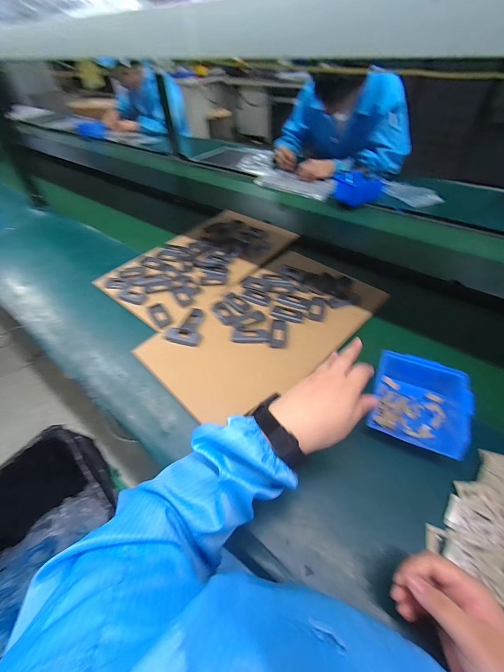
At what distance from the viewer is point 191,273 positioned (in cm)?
73.3

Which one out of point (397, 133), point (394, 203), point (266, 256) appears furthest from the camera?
point (397, 133)

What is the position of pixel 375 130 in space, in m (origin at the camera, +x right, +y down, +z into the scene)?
(0.475, -0.790, 1.067)

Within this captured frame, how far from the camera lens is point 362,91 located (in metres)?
1.020

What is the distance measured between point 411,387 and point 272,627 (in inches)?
16.10

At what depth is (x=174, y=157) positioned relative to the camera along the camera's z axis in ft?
4.670

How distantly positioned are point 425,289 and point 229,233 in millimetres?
576

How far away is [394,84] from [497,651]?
1.432 meters

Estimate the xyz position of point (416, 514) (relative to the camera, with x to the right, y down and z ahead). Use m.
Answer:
(0.217, 0.236, 0.367)

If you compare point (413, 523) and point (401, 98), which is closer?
point (413, 523)

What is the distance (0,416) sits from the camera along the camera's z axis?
130.7cm

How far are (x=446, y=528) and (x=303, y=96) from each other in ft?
5.139

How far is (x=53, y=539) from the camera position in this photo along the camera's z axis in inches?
27.04

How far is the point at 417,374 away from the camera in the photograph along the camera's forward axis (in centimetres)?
47.4

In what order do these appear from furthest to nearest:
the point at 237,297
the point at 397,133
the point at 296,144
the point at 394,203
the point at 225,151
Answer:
1. the point at 225,151
2. the point at 296,144
3. the point at 397,133
4. the point at 394,203
5. the point at 237,297

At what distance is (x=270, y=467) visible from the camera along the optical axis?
0.274 m

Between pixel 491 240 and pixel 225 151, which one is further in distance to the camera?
pixel 225 151

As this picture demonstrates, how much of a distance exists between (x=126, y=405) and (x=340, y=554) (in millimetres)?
401

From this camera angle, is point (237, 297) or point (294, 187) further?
point (294, 187)

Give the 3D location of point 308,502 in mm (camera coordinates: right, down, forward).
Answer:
(79, 232, 389)

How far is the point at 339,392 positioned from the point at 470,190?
3.691 feet

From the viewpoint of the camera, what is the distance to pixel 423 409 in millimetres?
454

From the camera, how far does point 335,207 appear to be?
40.67 inches
